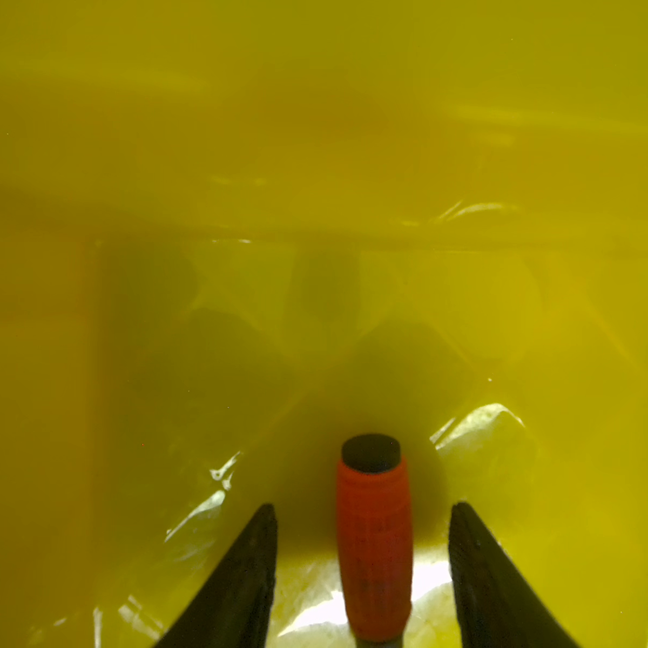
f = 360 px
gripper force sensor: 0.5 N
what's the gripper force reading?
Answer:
The gripper force reads 0.5 N.
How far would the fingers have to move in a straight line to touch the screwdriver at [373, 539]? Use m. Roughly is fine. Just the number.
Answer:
0.01
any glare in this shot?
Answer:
Yes, there are bright white reflections on the shiny surface, mostly in the lower half.
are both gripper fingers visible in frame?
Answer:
Yes, both are.
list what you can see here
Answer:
A red handle-like object with a black end, two dark gripper fingers, and a shiny yellow surface around them.
